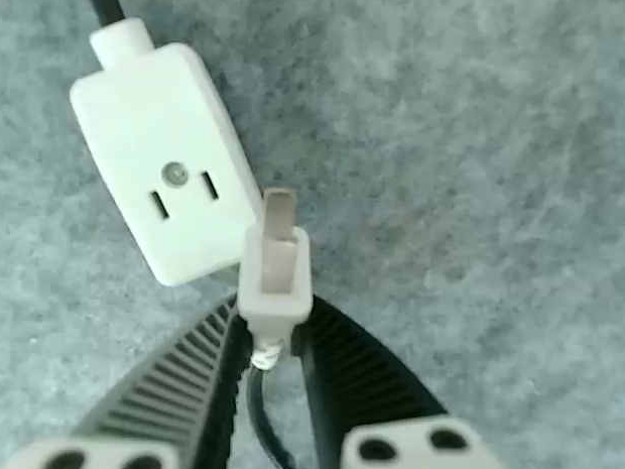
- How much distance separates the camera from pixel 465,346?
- 5.5 inches or so.
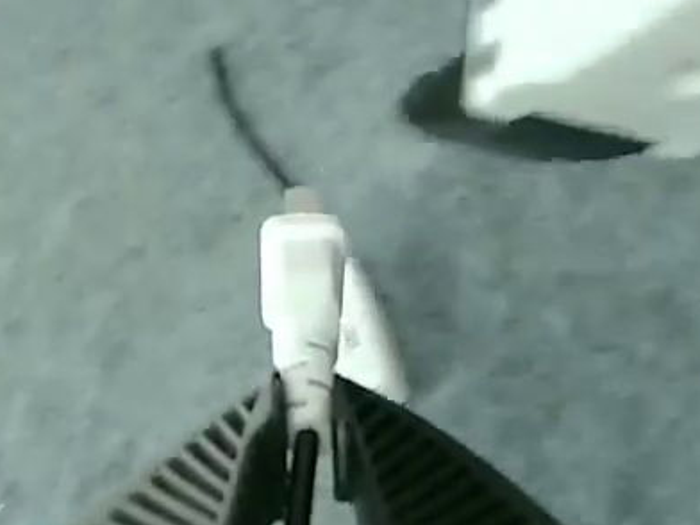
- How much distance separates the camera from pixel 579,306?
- 8.9 inches or so.
